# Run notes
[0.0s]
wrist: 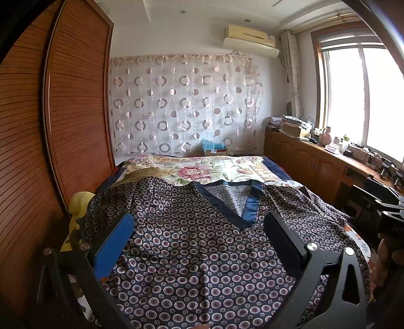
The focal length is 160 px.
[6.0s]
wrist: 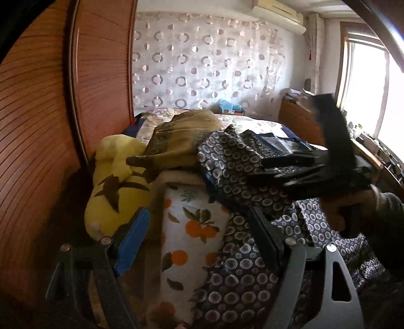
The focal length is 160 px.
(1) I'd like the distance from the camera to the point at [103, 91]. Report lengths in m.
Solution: about 0.64 m
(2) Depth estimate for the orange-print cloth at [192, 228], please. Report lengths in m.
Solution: about 0.20 m
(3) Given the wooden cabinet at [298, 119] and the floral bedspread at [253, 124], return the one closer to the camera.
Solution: the floral bedspread
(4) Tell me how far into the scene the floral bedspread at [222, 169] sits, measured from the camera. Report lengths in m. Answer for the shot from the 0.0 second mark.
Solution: about 1.31 m
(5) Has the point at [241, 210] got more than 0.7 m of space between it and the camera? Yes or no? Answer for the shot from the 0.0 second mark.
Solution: no
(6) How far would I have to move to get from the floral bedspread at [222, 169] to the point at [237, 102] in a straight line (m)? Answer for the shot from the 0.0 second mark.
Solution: about 1.23 m
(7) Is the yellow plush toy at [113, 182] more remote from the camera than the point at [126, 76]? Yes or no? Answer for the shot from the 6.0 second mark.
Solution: no
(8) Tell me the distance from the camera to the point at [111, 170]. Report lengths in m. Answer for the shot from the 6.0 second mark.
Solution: about 0.38 m
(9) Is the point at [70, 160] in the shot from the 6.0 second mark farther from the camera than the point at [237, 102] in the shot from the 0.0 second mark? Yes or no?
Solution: no
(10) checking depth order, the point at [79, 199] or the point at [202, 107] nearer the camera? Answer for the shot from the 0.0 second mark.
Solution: the point at [79, 199]
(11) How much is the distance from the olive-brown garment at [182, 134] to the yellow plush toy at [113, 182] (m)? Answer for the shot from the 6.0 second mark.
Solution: about 0.21 m
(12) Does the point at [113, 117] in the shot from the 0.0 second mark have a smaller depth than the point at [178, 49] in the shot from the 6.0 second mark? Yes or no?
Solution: no
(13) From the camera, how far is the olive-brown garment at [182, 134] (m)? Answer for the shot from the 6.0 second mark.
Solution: about 0.33 m
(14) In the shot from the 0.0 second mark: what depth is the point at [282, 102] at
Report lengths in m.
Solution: about 2.04 m
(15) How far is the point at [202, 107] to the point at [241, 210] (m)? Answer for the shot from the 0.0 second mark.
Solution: about 1.88 m
